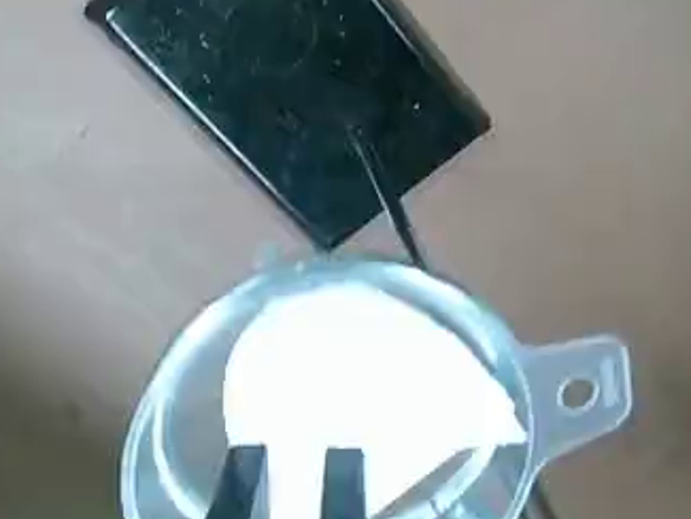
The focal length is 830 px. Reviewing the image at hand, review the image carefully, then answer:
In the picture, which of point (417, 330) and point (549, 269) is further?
point (549, 269)

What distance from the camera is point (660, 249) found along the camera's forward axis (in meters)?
0.581

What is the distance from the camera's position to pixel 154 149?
0.480 meters

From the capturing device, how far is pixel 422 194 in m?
0.525

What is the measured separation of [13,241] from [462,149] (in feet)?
0.908

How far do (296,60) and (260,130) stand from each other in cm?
4.6

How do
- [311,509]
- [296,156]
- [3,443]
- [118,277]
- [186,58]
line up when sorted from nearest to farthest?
1. [311,509]
2. [186,58]
3. [296,156]
4. [118,277]
5. [3,443]

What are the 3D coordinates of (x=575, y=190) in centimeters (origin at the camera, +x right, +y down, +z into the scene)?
(15.3, -4.6, 54.4)

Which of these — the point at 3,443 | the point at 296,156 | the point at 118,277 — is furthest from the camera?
the point at 3,443

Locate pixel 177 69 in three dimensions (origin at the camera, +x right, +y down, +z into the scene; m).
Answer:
(-0.092, -0.105, 0.445)

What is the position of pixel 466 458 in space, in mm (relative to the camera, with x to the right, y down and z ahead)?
(26, 43, 182)

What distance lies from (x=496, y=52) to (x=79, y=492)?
418 millimetres

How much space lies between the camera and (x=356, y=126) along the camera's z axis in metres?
0.480

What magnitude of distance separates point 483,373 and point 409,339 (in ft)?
0.059

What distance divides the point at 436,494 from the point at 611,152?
402 mm

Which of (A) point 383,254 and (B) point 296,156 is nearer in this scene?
(B) point 296,156

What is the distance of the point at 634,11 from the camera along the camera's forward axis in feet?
1.602

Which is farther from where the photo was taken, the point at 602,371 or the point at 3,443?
the point at 3,443

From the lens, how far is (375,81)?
0.468 meters

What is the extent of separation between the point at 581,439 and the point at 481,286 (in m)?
0.392

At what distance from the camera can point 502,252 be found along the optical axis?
0.559 meters

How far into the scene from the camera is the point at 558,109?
0.512 metres

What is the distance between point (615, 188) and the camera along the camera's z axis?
0.549m
